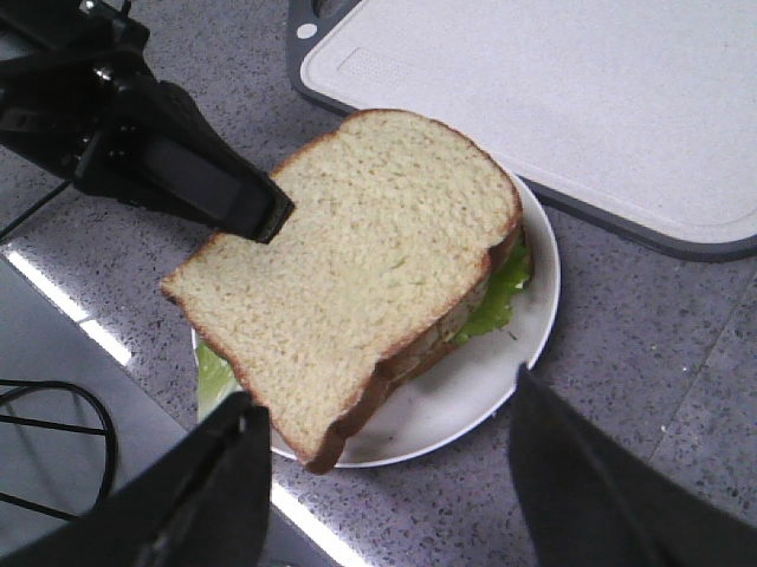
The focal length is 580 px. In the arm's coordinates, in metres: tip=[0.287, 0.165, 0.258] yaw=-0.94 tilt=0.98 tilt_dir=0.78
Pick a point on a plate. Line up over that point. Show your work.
Plate: at (429, 412)
Going straight down, the gripper lands at: (471, 551)
Offset right in the picture ≈ -0.011 m
Offset up in the picture ≈ 0.055 m
Picture right, in the arm's axes = (cos(yaw), sin(yaw)) = (cos(-0.94), sin(-0.94)) = (0.590, -0.808)
Picture up, in the arm's axes = (-sin(yaw), cos(yaw)) = (0.808, 0.590)
Move = offset right × picture right + offset up × picture up = -0.011 × (0.590, -0.808) + 0.055 × (0.808, 0.590) = (0.038, 0.041) m
Goal = tip + move = (0.287, 0.165) + (0.038, 0.041) = (0.325, 0.206) m
Distance to move = √(0.038² + 0.041²) = 0.056 m
Lined up to begin with (within 0.02 m)? 0.056 ≥ 0.02, so no
